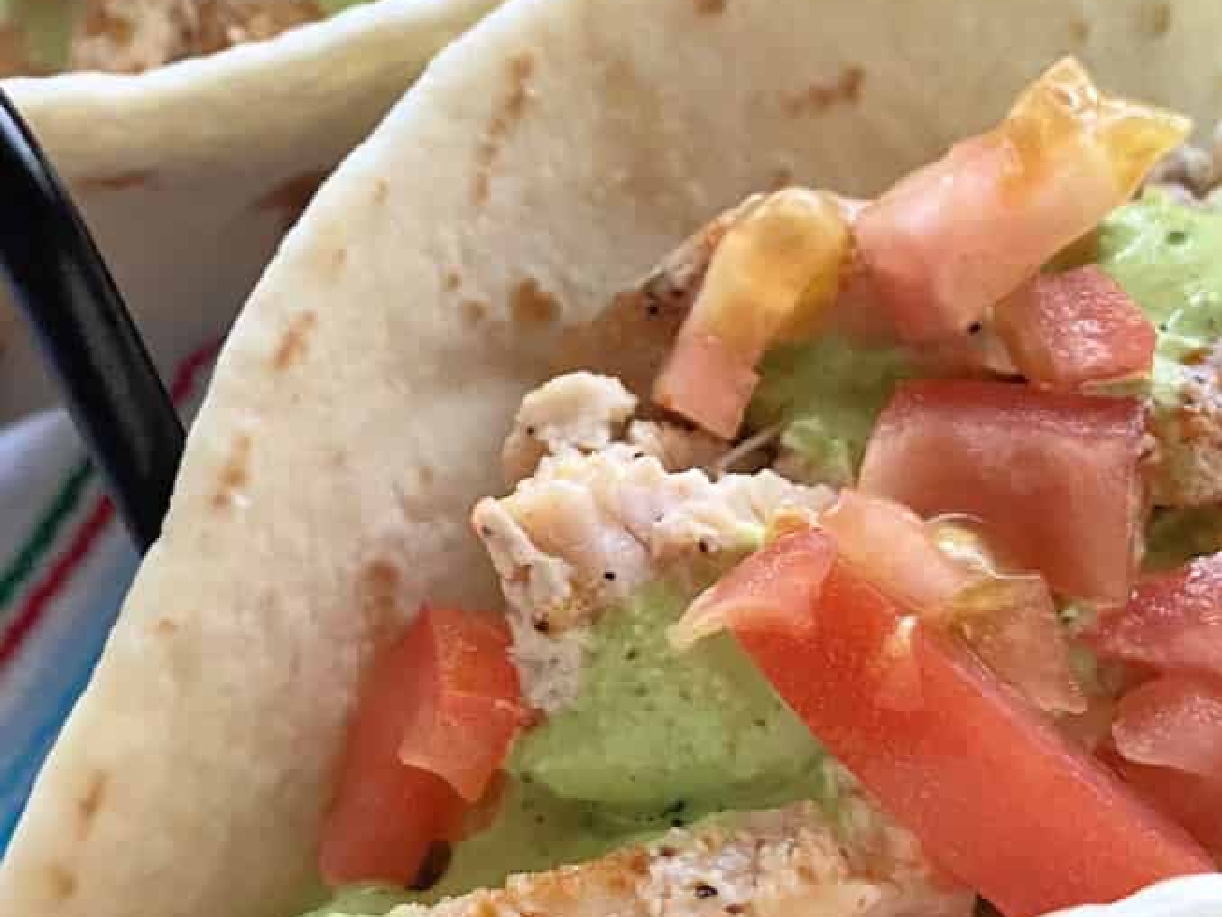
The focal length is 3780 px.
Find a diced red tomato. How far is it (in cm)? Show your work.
Location: (946, 741)
Opposite edges: (737, 567), (1130, 892)
Size in pixels = √((1130 − 737)² + (892 − 567)²) = 510 px
True size ≈ 3.2 cm
Distance = focal length × true size ÷ size in pixels = 3780 × 3.2 ÷ 510 = 23.7 cm
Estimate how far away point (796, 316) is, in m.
0.263
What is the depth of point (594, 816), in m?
0.253
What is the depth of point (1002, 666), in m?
0.244
